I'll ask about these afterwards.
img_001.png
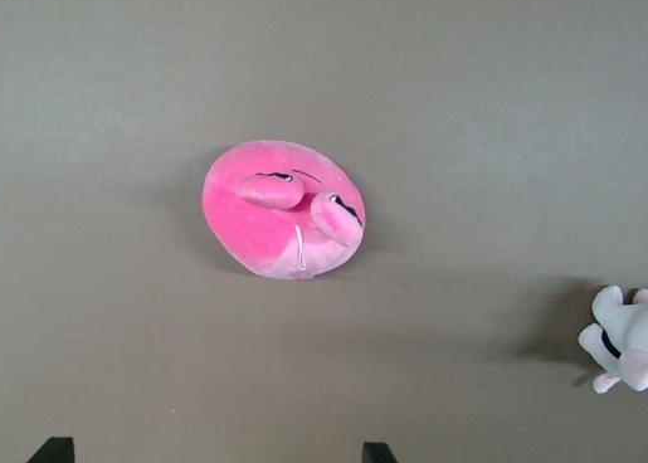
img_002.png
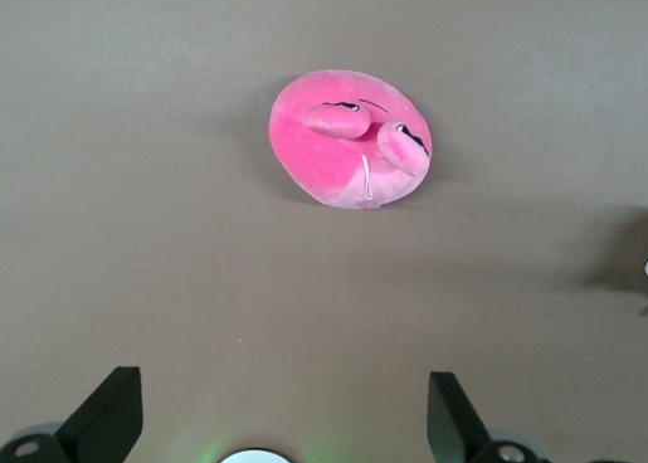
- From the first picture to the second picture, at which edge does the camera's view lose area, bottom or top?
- Top.
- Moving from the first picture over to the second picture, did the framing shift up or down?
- Down.
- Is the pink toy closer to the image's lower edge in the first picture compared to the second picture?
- Yes.
